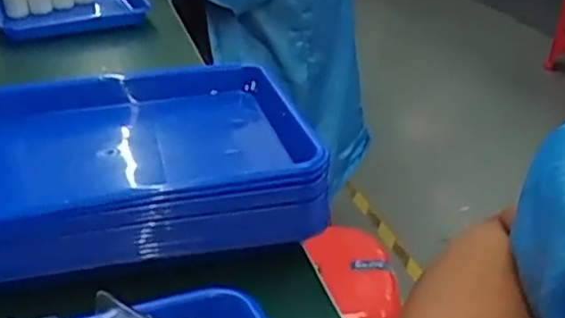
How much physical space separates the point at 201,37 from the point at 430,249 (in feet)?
2.782

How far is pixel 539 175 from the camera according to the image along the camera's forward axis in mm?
307

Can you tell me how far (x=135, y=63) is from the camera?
1070 mm

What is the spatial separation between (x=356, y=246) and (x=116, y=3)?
1.872ft

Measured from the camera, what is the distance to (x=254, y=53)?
1451 mm

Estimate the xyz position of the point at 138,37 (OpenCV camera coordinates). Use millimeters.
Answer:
(-217, -184, 1069)

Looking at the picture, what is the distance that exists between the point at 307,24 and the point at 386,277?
0.568 metres

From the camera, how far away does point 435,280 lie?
1.089ft

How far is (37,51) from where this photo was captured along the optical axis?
106.3 cm

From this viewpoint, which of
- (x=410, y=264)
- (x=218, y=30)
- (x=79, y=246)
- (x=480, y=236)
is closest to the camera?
(x=480, y=236)

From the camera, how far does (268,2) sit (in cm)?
135.9

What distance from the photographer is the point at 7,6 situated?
114.9cm

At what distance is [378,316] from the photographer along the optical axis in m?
1.056

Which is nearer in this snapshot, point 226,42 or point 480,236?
point 480,236

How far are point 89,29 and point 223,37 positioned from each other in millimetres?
371

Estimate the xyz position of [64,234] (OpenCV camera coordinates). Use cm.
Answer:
(-15.3, 5.3, 48.8)

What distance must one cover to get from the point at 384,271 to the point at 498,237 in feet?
2.560

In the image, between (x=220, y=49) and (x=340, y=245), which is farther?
(x=220, y=49)

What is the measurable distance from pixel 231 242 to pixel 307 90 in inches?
39.64

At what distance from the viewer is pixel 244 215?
0.514m

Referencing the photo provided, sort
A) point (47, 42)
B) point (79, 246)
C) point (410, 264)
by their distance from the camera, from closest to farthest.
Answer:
point (79, 246) → point (47, 42) → point (410, 264)

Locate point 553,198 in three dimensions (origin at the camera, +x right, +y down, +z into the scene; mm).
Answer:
(107, 16, 286)

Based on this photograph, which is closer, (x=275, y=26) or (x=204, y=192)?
(x=204, y=192)
